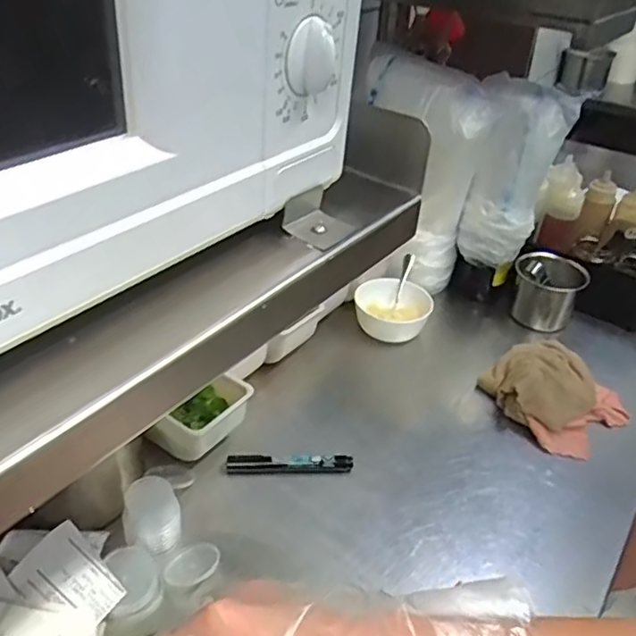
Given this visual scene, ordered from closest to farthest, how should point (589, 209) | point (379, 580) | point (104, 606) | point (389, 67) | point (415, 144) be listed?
point (415, 144) → point (104, 606) → point (379, 580) → point (389, 67) → point (589, 209)

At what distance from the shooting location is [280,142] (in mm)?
342

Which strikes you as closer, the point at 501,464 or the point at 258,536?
the point at 258,536

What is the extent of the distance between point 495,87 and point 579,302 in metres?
0.334

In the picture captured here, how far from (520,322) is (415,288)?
0.176m

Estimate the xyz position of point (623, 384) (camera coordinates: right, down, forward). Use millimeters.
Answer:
(404, 88, 826)

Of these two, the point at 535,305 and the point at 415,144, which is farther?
the point at 535,305

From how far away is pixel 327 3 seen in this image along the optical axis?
1.083 feet

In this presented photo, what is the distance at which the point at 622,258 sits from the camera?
0.925m

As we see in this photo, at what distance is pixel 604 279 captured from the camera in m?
0.915

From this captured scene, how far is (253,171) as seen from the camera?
334mm

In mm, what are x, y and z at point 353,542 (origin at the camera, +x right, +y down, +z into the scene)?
(34, 218, 604)

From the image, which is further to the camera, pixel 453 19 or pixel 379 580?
pixel 453 19

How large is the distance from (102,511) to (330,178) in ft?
1.255

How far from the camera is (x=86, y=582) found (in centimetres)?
49.6

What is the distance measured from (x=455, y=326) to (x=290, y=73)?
2.334 feet

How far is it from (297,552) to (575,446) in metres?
0.348

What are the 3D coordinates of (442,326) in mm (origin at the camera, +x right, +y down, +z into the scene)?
(196, 13, 979)

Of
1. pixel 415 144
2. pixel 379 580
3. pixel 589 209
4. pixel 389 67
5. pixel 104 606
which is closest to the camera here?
pixel 415 144

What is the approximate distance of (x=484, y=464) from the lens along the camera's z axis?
687 mm

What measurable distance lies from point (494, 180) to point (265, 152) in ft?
1.998

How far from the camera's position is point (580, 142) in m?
1.973

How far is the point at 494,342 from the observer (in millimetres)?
970
